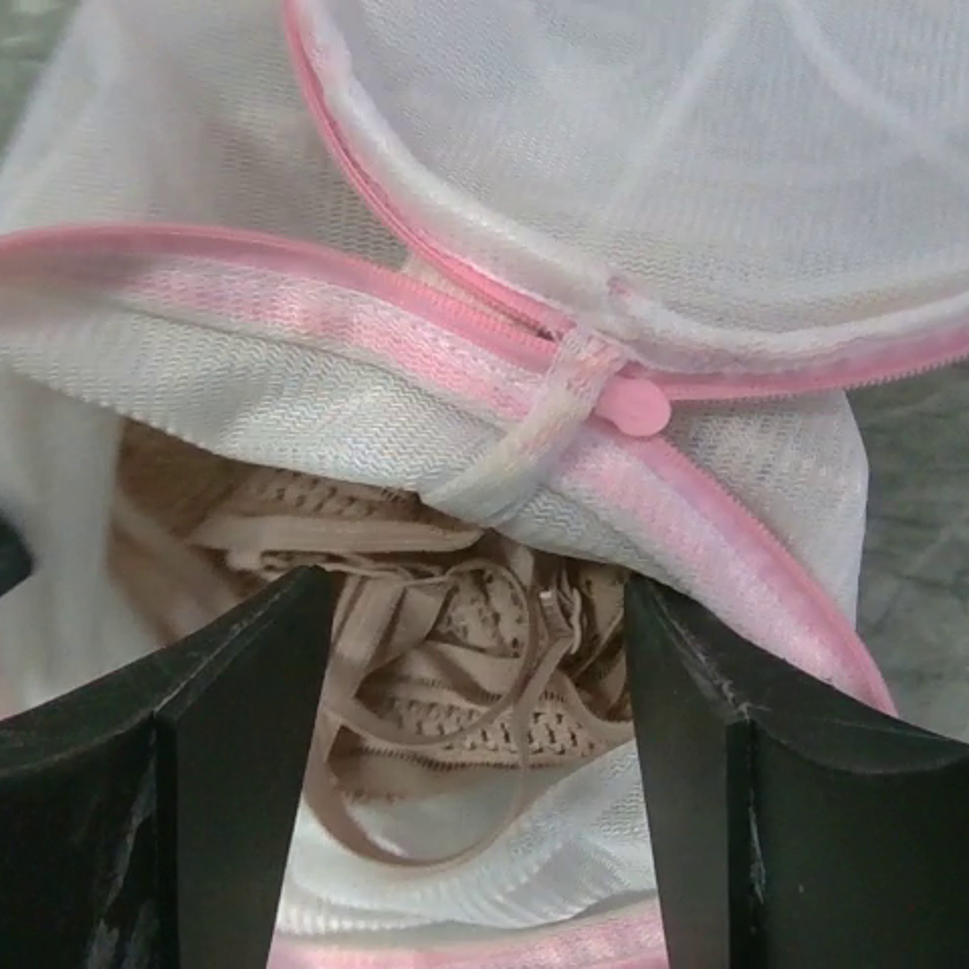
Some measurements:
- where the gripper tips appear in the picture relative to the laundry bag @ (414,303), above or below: below
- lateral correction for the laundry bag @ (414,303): 0.8 cm to the left
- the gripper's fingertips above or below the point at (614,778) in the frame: above
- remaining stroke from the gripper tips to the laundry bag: 1.6 cm
